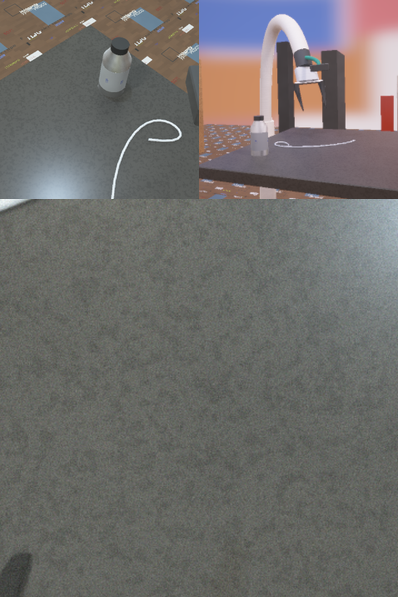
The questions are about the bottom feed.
**Question:** depth of the spot at pixel (310, 394)
(Unit: inches)
**Answer:** 10 inches

**Question:** Less than 20 inches between the lens and the spot at pixel (92, 357)? Write 1 for yes and 0 for no.
**Answer:** 1

**Question:** From the camera, how far is the spot at pixel (291, 356) in inches?
**Answer:** 10 inches

**Question:** Estimate how far from the lens the spot at pixel (119, 281) is. (Unit: inches)
**Answer:** 10 inches

**Question:** What's the depth of the spot at pixel (290, 576) in this frame in inches?
**Answer:** 10 inches

**Question:** Please report the distance between the lens and the spot at pixel (245, 514). (Unit: inches)
**Answer:** 10 inches

**Question:** Tell me the distance from the viewpoint to the spot at pixel (231, 455). (Unit: inches)
**Answer:** 10 inches

